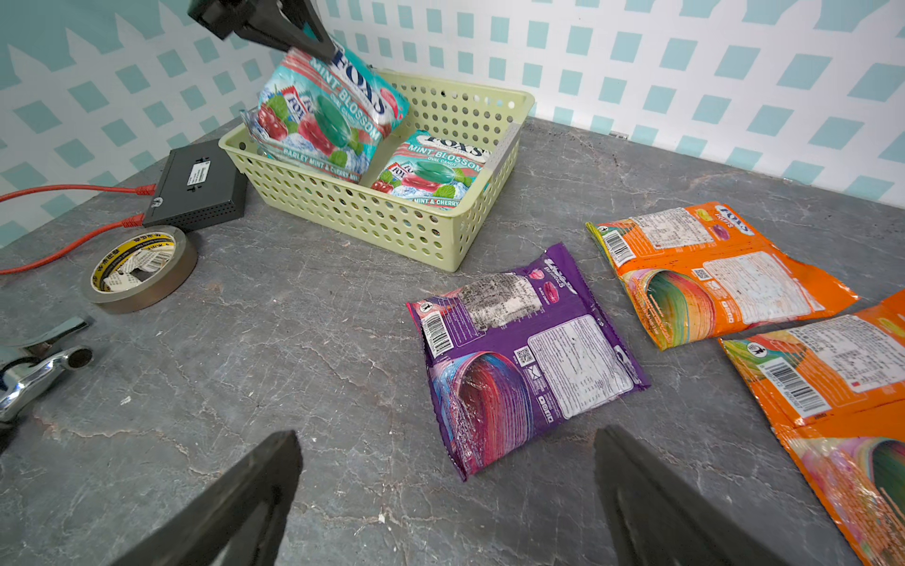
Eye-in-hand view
Sliding the camera sideways to centre the tape roll, which way should it move, left or right? Left.
If the image gets a direction arrow showing which way the tape roll must move to reach the gripper, does it point right or left? Right.
